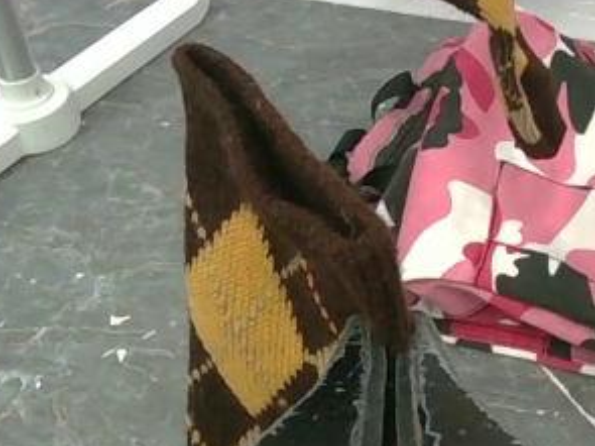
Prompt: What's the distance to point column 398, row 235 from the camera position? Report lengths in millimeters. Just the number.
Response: 449

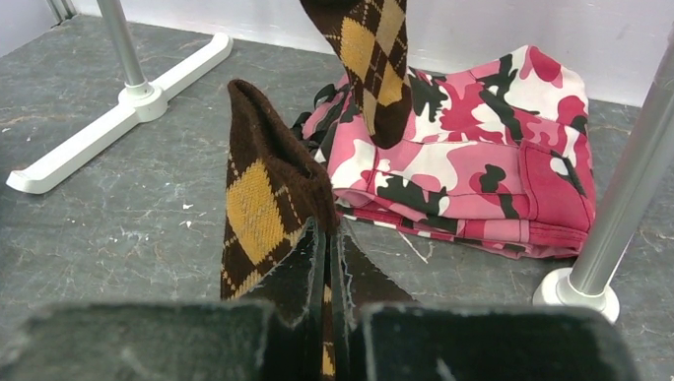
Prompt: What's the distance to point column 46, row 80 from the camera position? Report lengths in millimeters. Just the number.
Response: 641

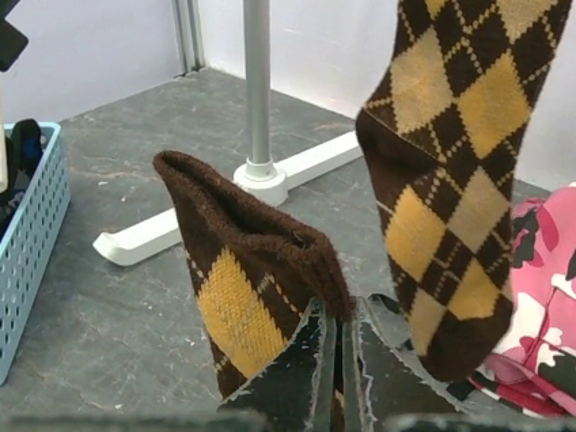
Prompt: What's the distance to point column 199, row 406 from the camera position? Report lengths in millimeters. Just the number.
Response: 428

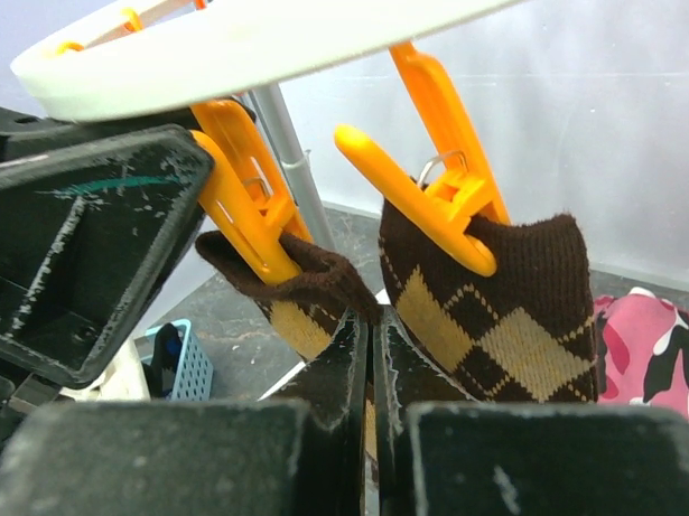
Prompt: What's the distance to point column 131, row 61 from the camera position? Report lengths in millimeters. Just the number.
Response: 114

